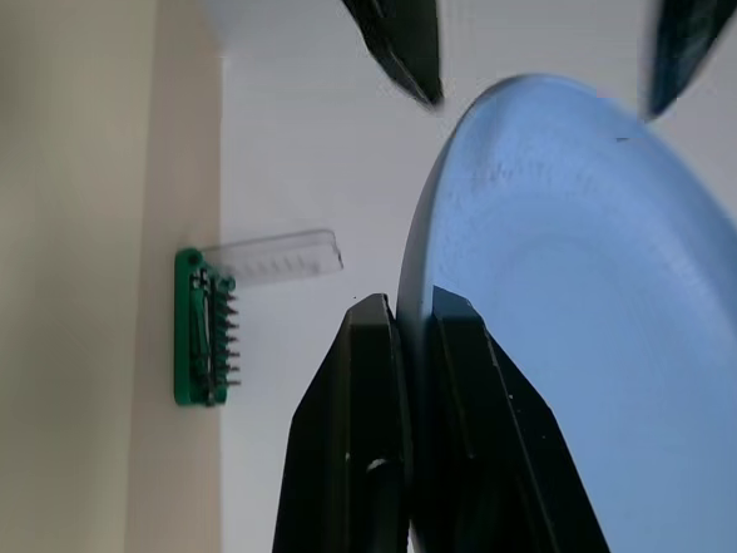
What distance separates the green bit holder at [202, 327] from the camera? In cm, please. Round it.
48
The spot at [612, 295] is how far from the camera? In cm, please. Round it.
17
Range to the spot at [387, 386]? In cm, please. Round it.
7
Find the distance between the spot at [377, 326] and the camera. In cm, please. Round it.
8
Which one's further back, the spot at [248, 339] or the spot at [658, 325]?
spot at [248, 339]
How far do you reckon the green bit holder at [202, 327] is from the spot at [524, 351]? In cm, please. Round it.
40
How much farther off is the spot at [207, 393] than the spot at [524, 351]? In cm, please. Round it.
35
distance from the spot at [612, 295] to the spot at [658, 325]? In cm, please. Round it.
3
